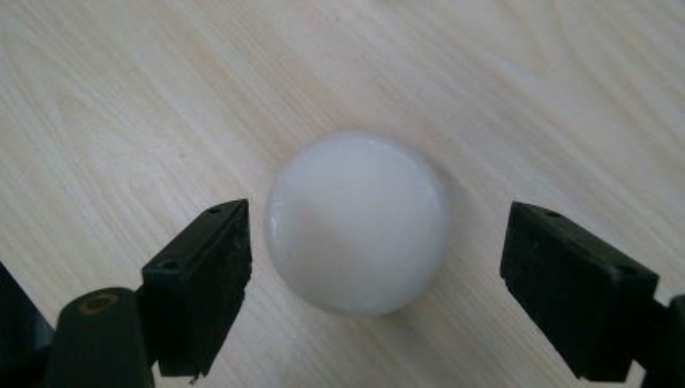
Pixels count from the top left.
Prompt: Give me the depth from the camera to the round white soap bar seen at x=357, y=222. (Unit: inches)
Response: 4.5 inches.

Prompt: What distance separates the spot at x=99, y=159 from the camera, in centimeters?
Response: 16.1 centimeters.

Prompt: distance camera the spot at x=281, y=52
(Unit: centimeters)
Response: 16.0 centimeters.

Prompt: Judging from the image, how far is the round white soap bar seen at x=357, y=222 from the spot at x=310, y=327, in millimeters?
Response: 62 millimeters.

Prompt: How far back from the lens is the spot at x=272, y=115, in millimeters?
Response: 158 millimeters.

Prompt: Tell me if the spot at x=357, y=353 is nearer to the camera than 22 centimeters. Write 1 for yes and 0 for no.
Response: 1

